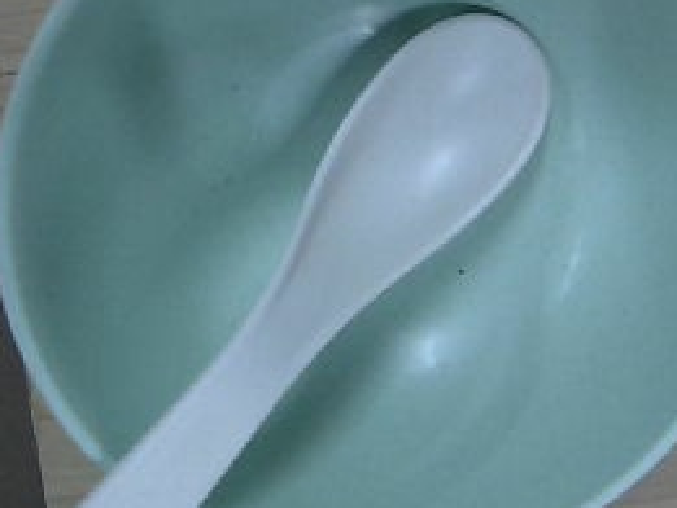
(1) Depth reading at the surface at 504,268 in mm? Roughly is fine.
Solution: 264
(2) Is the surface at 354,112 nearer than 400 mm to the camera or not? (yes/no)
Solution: yes
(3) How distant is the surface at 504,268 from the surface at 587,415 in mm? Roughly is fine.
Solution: 39
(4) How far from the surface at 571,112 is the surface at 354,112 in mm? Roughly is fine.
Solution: 46
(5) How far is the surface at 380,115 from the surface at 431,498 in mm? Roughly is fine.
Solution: 77
